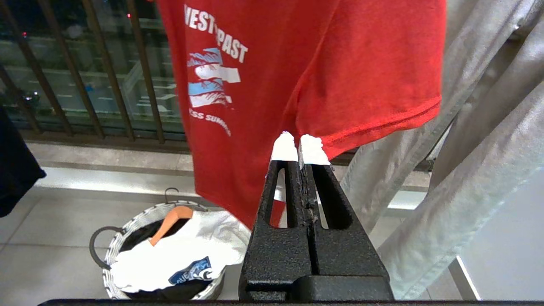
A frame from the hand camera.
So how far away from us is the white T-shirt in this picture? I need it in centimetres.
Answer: roughly 84.3 centimetres
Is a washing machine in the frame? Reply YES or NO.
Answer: NO
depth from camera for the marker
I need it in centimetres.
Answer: No marker in view, so I can't say.
